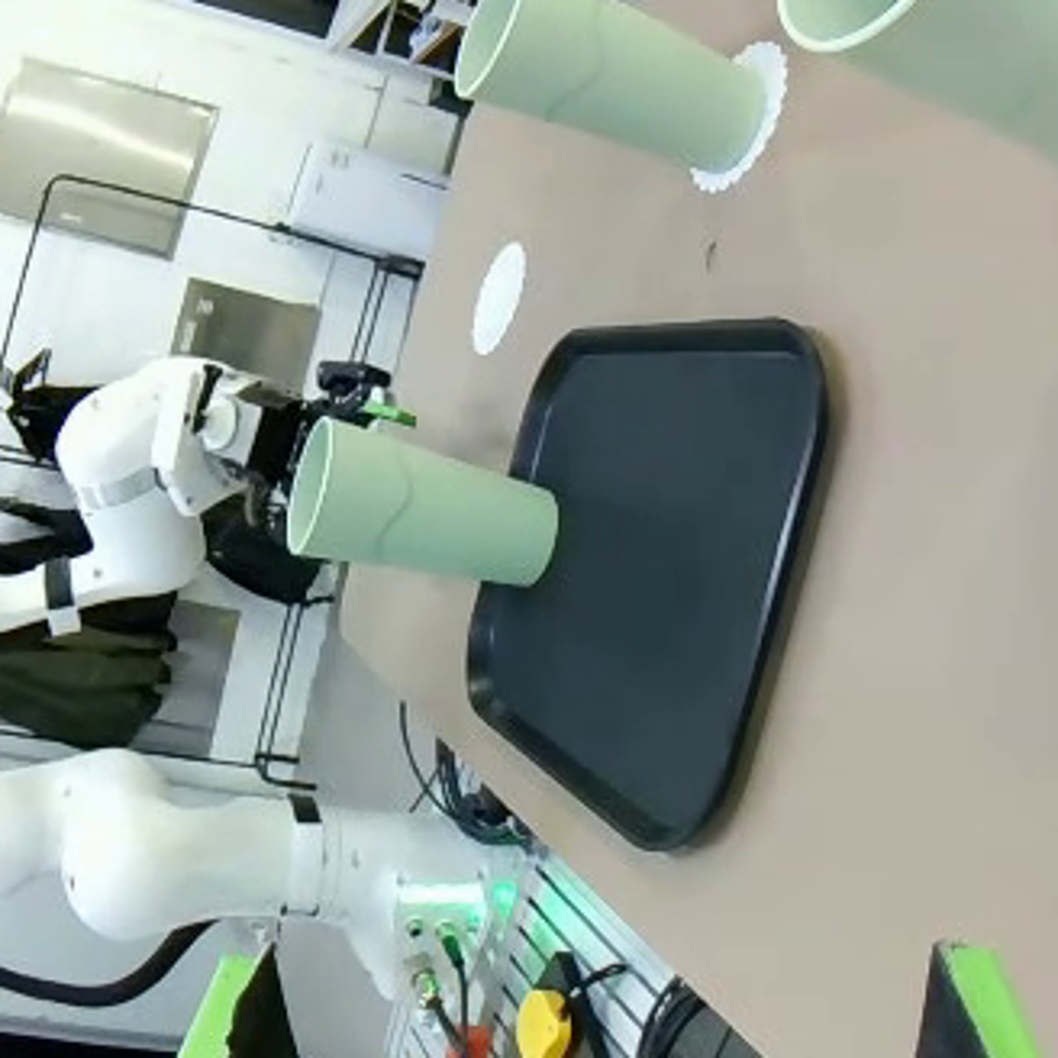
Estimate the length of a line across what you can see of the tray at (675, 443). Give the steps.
Physical span ≈ 26.6 cm
Opposite edges: (582, 802), (702, 323)
Span in pixels = √((702 − 582)² + (802 − 323)²) = 494 px
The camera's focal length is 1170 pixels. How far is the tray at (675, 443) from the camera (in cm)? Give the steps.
Depth = focal length × physical span ÷ span in pixels = 1170 × 26.6 ÷ 494 = 63.0 cm
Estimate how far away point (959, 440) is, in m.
0.437
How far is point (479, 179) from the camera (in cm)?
105.4
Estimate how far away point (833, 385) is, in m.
0.516
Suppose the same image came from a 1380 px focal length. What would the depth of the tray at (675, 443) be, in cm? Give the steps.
Depth = focal length × physical span ÷ span in pixels = 1380 × 26.6 ÷ 494 = 74.3 cm
